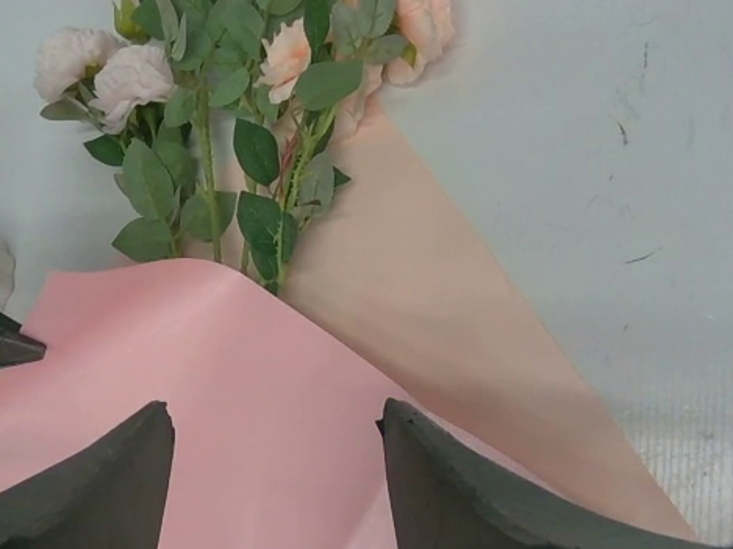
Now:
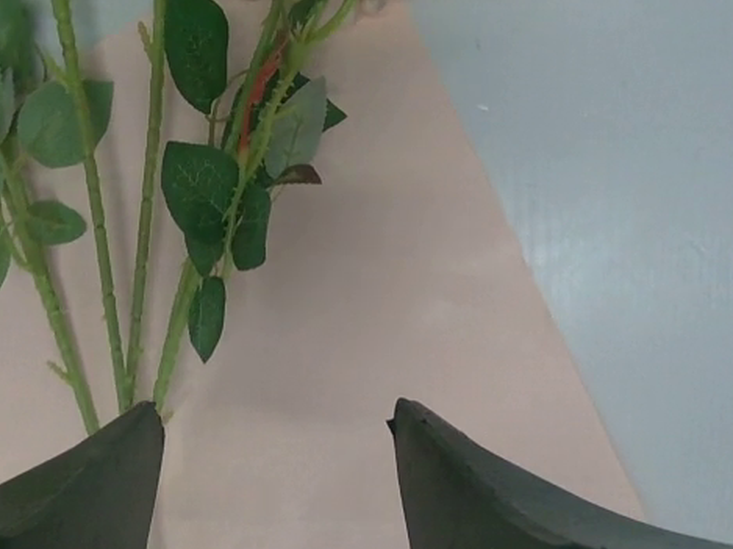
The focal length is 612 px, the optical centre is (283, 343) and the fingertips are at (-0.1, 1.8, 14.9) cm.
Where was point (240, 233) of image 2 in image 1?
[284, 249]
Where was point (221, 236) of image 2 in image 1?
[274, 253]
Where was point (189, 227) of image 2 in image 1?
[253, 242]
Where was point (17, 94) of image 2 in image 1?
[182, 200]
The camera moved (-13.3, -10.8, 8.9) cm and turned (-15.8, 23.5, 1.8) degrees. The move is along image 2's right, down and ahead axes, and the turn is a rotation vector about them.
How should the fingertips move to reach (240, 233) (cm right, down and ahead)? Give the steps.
Match in image 1: (284, 249)
Lens distortion: small
Without the rotation = (284, 249) rotated by (15.8, -23.5, -1.8) degrees = (-3, 47)
Shift in x = -3 − 240 = -243 px
Pixels from centre = -3 − 283 = -286 px
Depth = (focal length × move right − pixels from centre × move ahead) ÷ shift = (612 × (-13.3) − (-286) × 8.9) ÷ (-243) = (-8139.6 − (-2545.4)) ÷ (-243) = -5594.2 ÷ (-243) = 23.0 cm
Right of the camera = (x − centre x) × depth ÷ focal length = (240 − 283) × 23.0 ÷ 612 = -1.6 cm
Down from the camera = (y − centre y) × depth ÷ focal length = (233 − 343) × 23.0 ÷ 612 = -4.1 cm
From the fingertips = (right, down, depth) − fingertips = (-1.6, -4.1, 23.0) − (-0.1, 1.8, 14.9) = (-1.5, -5.9, 8.1) cm
If I closed now, would that point be between the fingertips? no
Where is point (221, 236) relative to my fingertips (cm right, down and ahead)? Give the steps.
Match in image 1: (274, 253)
Lens distortion: small
Without the rotation = (274, 253) rotated by (15.8, -23.5, -1.8) degrees = (-16, 51)
Shift in x = -16 − 221 = -237 px
Pixels from centre = -16 − 283 = -299 px
Depth = (focal length × move right − pixels from centre × move ahead) ÷ shift = (612 × (-13.3) − (-299) × 8.9) ÷ (-237) = (-8139.6 − (-2661.1)) ÷ (-237) = -5478.5 ÷ (-237) = 23.1 cm
Right of the camera = (x − centre x) × depth ÷ focal length = (221 − 283) × 23.1 ÷ 612 = -2.3 cm
Down from the camera = (y − centre y) × depth ÷ focal length = (236 − 343) × 23.1 ÷ 612 = -4.0 cm
From the fingertips = (right, down, depth) − fingertips = (-2.3, -4.0, 23.1) − (-0.1, 1.8, 14.9) = (-2.2, -5.8, 8.2) cm
If I closed now, would that point be between the fingertips? no
